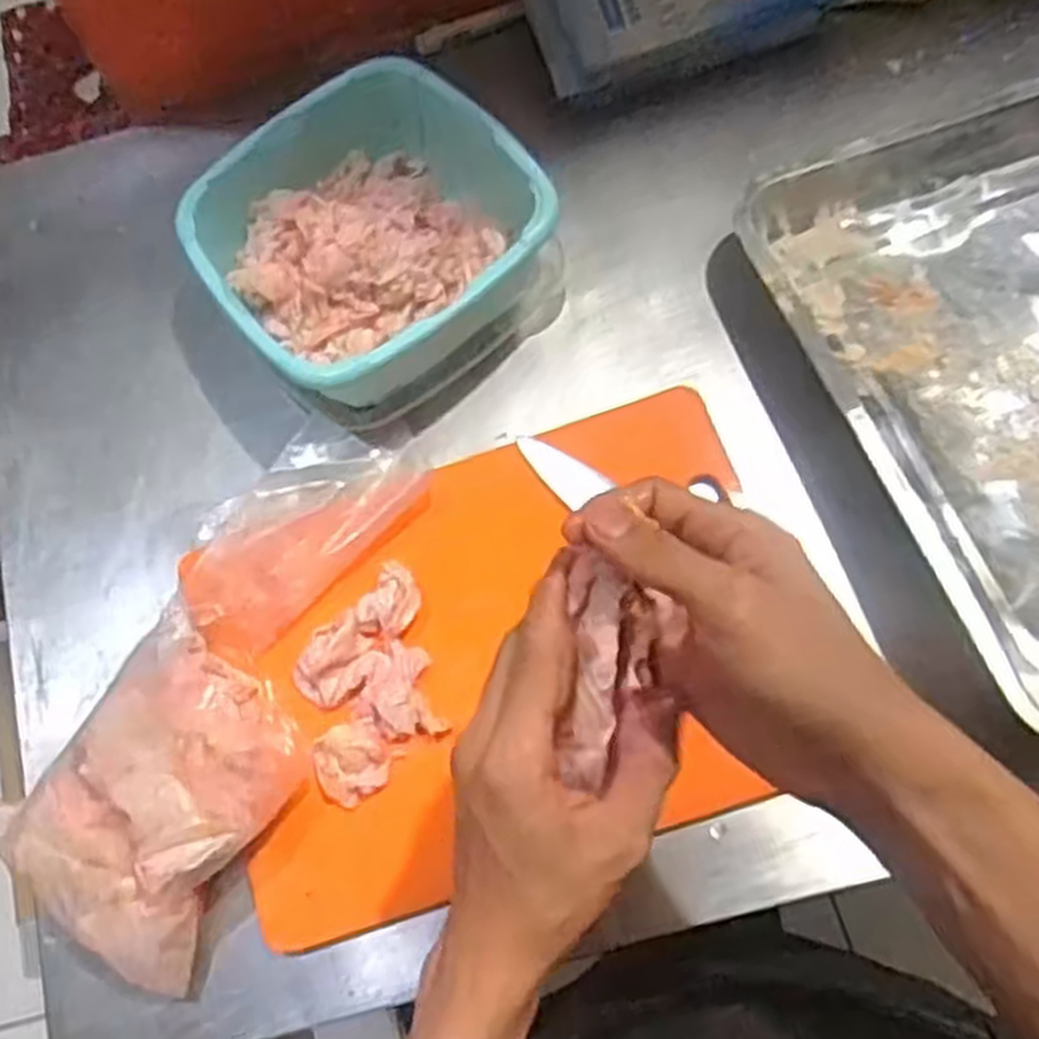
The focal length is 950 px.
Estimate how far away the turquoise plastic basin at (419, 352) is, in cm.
61.5
